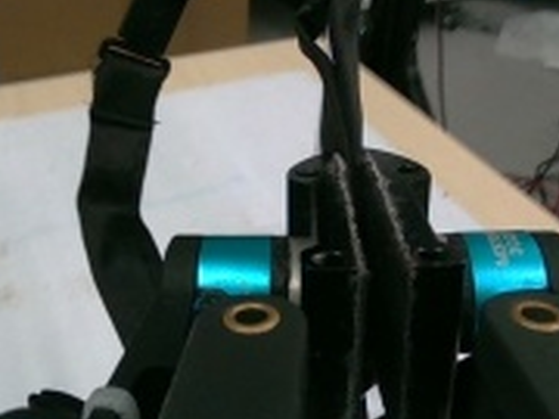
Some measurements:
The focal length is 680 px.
What depth does the camera see the spot at (187, 274) at (inches)? -> 3.4 inches
Camera-to-spot at (66, 94) range (inches)? -> 21.6 inches
In the actual world, the spot at (187, 274) is how far from the spot at (305, 262) (inches)? -> 0.6 inches
From this vantage point, how far off is the spot at (57, 271) (inches)? -> 14.2 inches
